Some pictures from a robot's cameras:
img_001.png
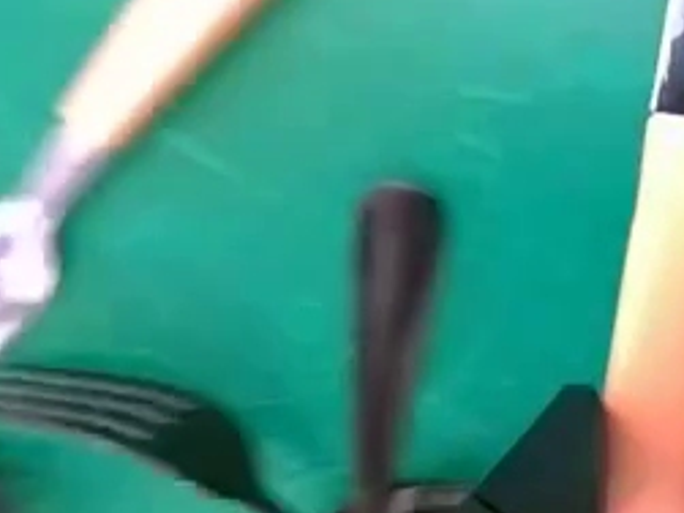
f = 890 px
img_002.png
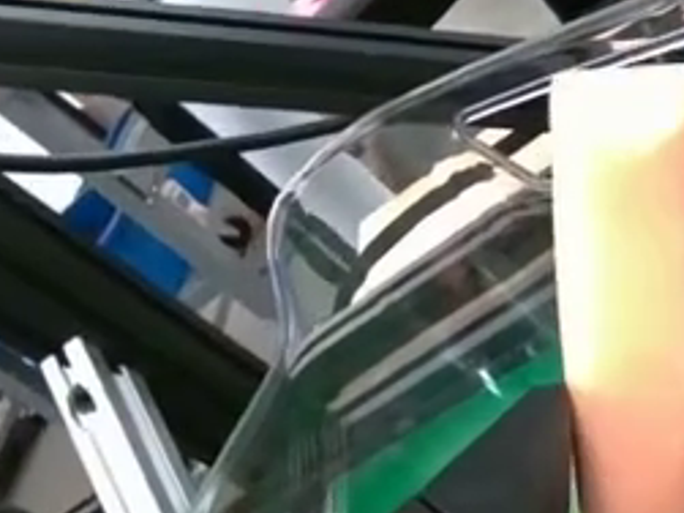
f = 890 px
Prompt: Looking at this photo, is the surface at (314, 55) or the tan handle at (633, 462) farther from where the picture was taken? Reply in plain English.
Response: Of the surface at (314, 55) and the tan handle at (633, 462), the one sitting further away is the surface at (314, 55).

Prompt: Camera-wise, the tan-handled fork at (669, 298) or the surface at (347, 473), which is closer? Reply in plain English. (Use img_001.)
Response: Depth-wise, of the tan-handled fork at (669, 298) and the surface at (347, 473), the nearer is the tan-handled fork at (669, 298).

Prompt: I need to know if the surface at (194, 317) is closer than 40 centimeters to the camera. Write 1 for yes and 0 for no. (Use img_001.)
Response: 1

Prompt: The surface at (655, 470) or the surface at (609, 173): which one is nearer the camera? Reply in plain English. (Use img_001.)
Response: Comparing the surface at (655, 470) and the surface at (609, 173), the smaller distance from the camera belongs to the surface at (655, 470).

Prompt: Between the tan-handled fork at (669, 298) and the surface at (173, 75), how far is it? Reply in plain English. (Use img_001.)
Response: The real-world distance between the surface at (173, 75) and the tan-handled fork at (669, 298) is approximately 13.6 centimeters.

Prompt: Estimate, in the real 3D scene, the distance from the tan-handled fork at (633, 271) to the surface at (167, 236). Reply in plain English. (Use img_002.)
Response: In the real scene, the tan-handled fork at (633, 271) and the surface at (167, 236) are separated by 194.0 centimeters, point to point.

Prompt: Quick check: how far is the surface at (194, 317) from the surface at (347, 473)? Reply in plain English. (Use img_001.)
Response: Between the surface at (194, 317) and the surface at (347, 473), the distance is 5.0 centimeters.

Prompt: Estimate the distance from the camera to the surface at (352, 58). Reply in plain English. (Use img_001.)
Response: The distance between the lens and the surface at (352, 58) is 18.9 centimeters.

